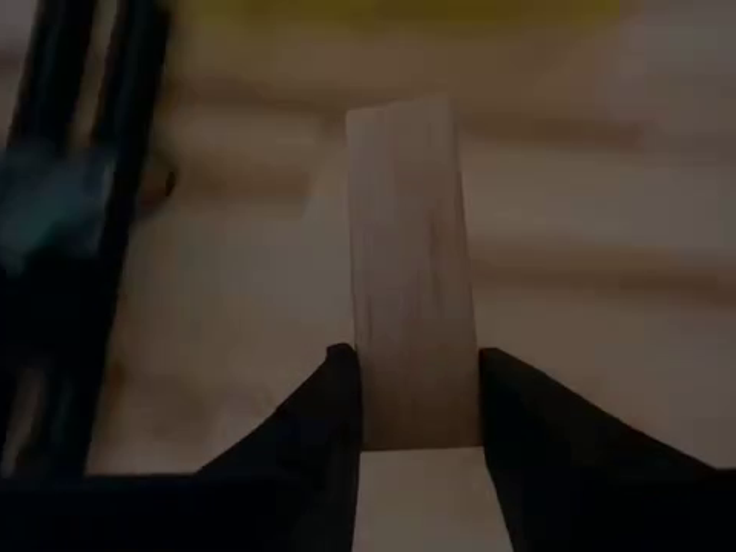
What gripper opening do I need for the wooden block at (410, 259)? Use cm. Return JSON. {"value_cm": 2.4}
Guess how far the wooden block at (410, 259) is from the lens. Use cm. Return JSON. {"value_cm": 10.4}
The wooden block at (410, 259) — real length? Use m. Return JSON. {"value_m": 0.074}
